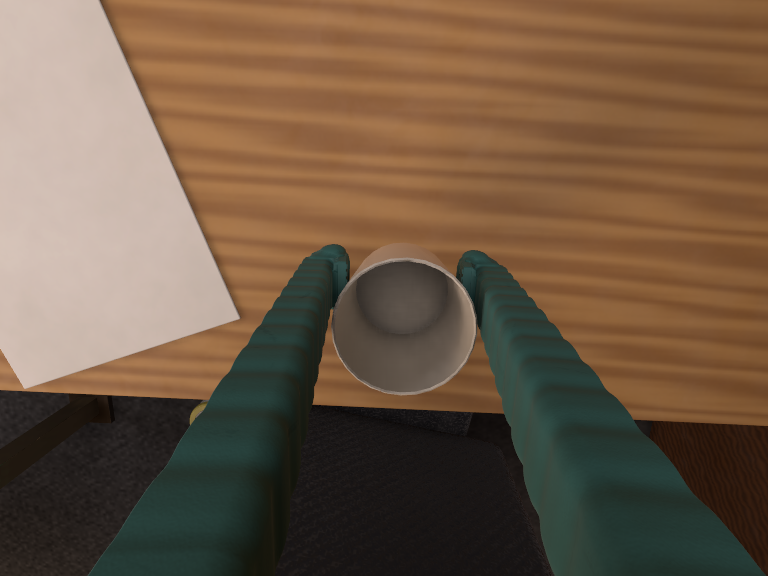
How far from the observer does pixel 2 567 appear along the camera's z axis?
1.52 meters

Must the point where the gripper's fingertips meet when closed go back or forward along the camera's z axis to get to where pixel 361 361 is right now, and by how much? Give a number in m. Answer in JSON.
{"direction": "back", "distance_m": 0.047}

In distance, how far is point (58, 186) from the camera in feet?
1.21

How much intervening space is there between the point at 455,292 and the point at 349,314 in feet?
0.25

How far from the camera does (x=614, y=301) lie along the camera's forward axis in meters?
0.38

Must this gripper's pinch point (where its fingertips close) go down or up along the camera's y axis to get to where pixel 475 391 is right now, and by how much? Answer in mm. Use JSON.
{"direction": "down", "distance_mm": 112}

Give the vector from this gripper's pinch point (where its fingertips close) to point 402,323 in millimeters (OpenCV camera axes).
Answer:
(1, 34, 17)

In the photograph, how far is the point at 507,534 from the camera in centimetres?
53.8

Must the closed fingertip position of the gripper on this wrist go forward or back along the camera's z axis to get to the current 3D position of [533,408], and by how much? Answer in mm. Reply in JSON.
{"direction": "back", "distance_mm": 190}

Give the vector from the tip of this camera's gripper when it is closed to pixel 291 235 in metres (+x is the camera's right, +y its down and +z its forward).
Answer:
(-0.101, -0.044, 0.073)

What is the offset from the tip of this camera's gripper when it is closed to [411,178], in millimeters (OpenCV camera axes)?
(11, -93, 58)

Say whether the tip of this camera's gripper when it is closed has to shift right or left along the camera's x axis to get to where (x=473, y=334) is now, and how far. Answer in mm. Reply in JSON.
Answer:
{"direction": "right", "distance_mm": 37}

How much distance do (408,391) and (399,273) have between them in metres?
0.10

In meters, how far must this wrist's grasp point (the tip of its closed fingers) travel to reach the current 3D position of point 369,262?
0.07

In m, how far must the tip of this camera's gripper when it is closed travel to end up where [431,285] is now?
0.03

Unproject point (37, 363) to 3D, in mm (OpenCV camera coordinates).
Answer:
(-358, 78, 412)

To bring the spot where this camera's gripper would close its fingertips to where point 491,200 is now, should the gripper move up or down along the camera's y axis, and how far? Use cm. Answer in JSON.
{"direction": "up", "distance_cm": 7.4}

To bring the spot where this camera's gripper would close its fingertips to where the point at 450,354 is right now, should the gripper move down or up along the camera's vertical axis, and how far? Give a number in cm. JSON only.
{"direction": "down", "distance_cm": 4.8}

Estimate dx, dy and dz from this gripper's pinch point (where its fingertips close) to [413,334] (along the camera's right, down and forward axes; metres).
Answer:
(0.009, 0.043, 0.015)

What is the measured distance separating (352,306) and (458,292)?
8.0cm
